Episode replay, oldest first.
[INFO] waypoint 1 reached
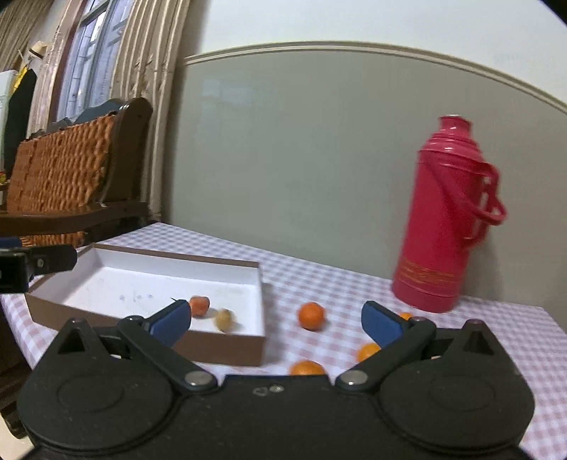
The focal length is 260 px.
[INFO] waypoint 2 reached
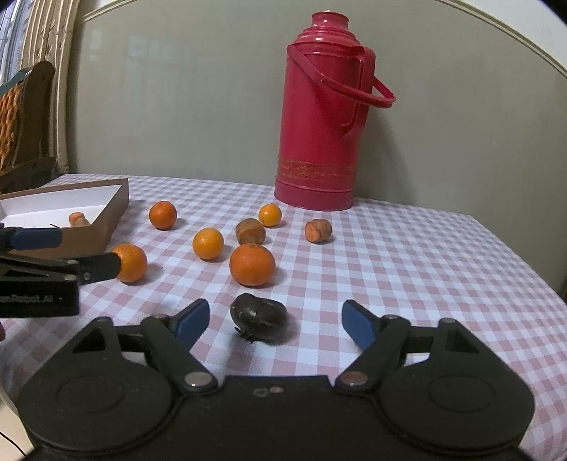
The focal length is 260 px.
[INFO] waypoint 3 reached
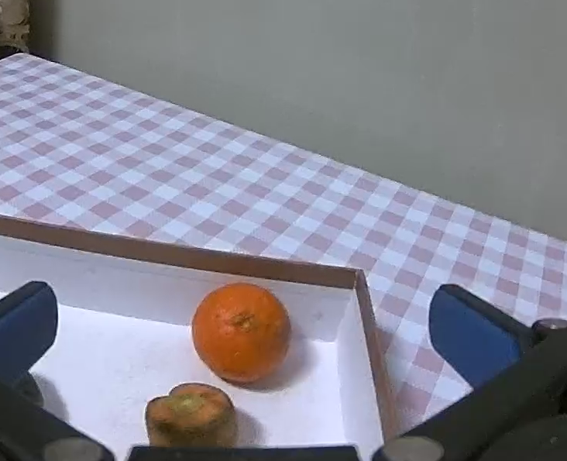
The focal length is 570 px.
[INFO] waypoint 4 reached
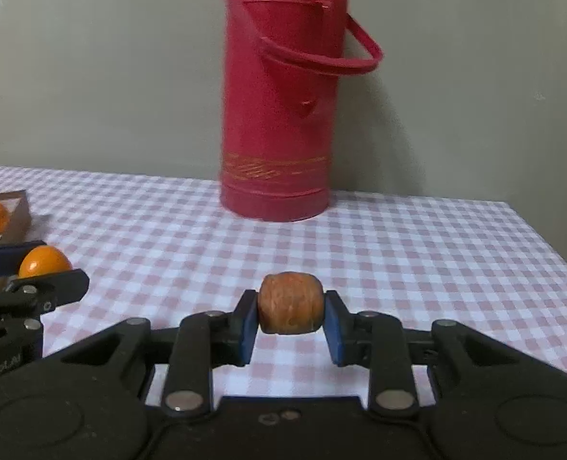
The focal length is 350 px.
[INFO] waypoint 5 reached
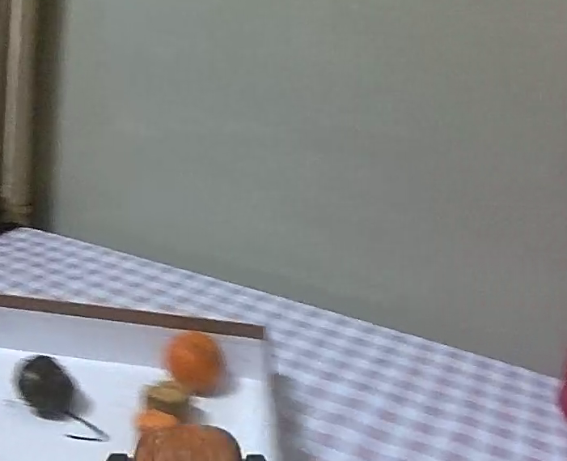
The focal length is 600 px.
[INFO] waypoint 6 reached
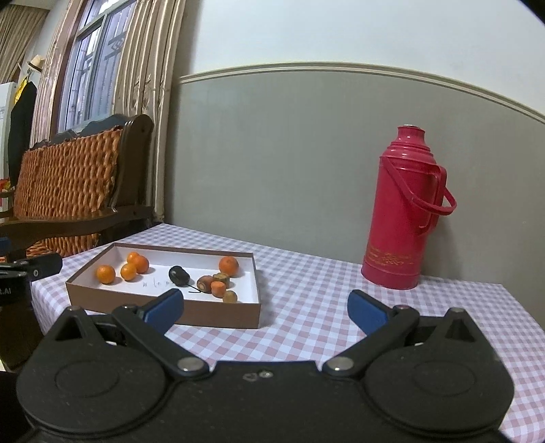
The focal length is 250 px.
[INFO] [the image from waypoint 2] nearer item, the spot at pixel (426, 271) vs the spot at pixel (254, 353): The spot at pixel (254, 353)
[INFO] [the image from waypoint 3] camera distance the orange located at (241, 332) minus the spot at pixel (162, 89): -12.7 inches
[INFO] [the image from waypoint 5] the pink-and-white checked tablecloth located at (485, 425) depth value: 17.2 inches
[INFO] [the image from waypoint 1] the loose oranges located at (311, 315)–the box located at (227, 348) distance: 5.2 inches
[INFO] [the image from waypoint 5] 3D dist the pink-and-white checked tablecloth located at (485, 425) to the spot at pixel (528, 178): 9.9 inches
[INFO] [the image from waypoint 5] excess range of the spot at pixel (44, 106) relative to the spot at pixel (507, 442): 15.1 inches
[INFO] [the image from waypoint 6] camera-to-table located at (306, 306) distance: 17.4 inches
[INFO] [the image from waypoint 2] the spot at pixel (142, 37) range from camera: 18.9 inches
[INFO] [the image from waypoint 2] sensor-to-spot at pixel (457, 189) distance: 20.5 inches
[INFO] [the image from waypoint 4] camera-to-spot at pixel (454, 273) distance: 14.2 inches
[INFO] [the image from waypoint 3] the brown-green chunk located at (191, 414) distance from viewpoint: 7.9 inches
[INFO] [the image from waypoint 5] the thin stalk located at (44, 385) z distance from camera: 13.8 inches
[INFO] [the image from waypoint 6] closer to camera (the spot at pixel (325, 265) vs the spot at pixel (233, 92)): The spot at pixel (325, 265)
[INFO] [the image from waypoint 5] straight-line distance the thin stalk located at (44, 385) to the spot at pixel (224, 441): 10.2 inches
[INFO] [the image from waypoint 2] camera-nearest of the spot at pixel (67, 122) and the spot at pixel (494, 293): The spot at pixel (494, 293)
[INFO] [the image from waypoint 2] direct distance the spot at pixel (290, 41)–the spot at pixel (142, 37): 15.9 inches
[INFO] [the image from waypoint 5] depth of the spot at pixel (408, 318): 24.9 inches
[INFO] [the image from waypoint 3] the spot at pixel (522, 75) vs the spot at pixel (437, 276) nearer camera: The spot at pixel (437, 276)
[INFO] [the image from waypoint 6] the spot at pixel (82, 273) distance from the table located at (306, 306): 16.5 inches
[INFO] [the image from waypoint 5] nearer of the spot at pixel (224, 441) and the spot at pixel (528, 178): The spot at pixel (224, 441)
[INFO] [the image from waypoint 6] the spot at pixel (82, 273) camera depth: 14.6 inches
